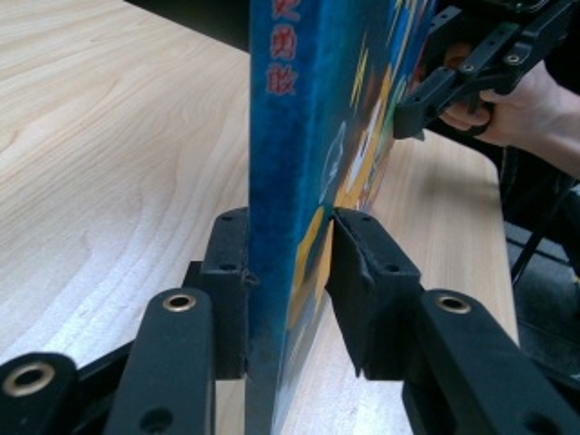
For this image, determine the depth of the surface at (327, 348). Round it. I'd say 22 centimeters.
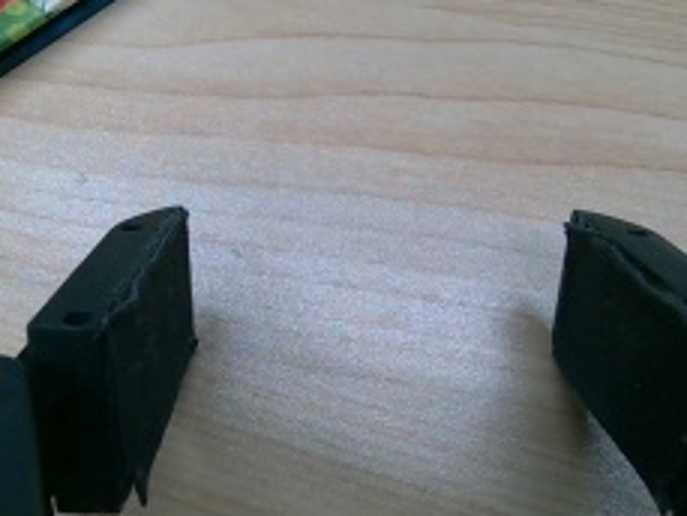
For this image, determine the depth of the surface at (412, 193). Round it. I'd say 12 centimeters.
